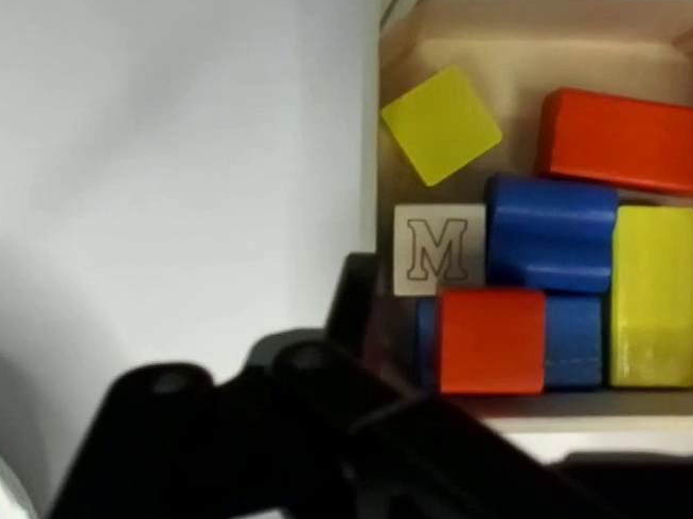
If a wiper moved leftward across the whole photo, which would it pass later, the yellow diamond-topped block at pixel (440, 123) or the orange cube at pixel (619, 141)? the yellow diamond-topped block
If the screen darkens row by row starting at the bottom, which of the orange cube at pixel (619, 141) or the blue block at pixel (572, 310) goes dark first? the blue block
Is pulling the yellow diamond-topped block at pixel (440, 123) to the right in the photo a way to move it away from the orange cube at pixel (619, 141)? no
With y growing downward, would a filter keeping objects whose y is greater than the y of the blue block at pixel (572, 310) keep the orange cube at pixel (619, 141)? no
